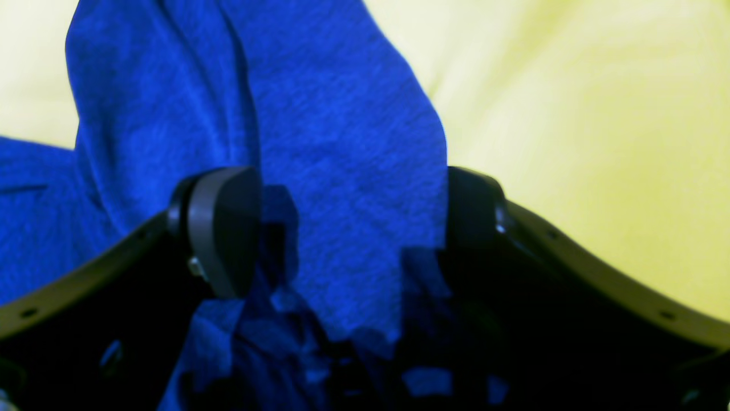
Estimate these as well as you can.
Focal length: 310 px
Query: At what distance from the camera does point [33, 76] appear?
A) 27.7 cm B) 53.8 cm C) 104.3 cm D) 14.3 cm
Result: D
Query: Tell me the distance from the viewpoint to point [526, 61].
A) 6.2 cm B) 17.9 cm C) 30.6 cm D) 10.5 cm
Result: D
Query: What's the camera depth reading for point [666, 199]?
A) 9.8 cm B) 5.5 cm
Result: A
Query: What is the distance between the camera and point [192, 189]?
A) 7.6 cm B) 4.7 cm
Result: A
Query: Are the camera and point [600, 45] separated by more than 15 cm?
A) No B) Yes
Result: A
